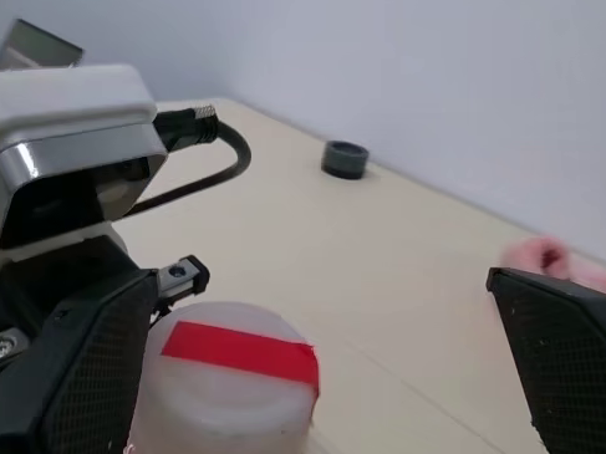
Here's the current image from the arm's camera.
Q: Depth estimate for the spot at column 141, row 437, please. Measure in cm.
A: I'd estimate 10.1 cm.
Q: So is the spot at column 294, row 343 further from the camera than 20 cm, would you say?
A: no
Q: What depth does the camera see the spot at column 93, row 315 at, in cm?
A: About 7.3 cm from the camera.
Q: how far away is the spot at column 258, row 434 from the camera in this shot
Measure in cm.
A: Roughly 9.5 cm.
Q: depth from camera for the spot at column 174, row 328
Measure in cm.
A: 11.0 cm.
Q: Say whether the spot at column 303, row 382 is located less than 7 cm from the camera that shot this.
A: no
